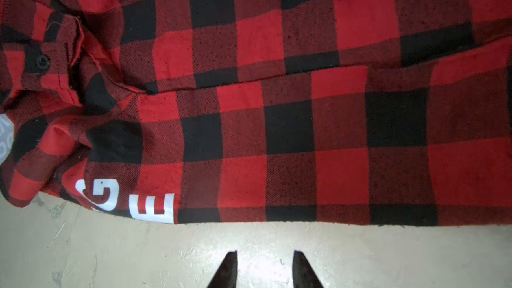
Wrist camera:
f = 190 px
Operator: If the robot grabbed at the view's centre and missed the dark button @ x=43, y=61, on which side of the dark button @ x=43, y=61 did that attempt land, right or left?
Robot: right
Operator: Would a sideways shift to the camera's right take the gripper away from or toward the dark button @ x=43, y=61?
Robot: away from
